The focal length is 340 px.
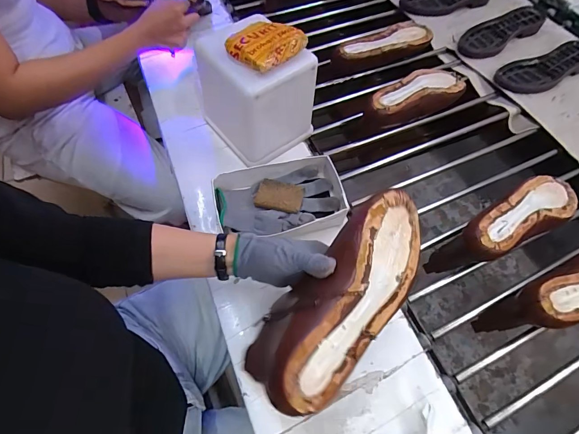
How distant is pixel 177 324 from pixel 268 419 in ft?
0.678

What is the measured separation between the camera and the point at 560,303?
1.538ft

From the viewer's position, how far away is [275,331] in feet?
1.217

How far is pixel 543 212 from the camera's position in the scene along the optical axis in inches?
21.42

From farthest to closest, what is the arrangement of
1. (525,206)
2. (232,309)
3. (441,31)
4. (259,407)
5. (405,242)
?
(441,31) > (525,206) > (232,309) > (259,407) > (405,242)

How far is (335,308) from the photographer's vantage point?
0.319 metres

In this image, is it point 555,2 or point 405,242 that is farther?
point 555,2

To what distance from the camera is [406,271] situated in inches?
13.86

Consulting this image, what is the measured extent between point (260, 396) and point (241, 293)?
12.9 centimetres

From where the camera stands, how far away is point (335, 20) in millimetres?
910

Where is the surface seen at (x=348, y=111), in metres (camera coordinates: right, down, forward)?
(0.123, -0.223, 0.704)

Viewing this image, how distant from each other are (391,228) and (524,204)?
32.5 cm

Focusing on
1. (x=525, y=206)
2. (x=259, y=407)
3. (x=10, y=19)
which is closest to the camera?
(x=259, y=407)

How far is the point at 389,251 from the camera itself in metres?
0.350

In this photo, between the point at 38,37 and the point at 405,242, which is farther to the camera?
the point at 38,37

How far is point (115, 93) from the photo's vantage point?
88.4cm

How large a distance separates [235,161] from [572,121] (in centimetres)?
71.5

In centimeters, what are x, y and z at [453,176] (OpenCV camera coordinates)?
(39.5, -10.0, 82.9)

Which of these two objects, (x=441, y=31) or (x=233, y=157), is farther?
(x=441, y=31)

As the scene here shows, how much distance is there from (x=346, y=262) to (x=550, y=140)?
63.6cm

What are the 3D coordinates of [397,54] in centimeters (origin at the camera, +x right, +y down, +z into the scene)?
(24.9, -37.7, 77.0)

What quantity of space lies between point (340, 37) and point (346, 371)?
0.817 metres

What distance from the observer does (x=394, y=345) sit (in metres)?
0.459
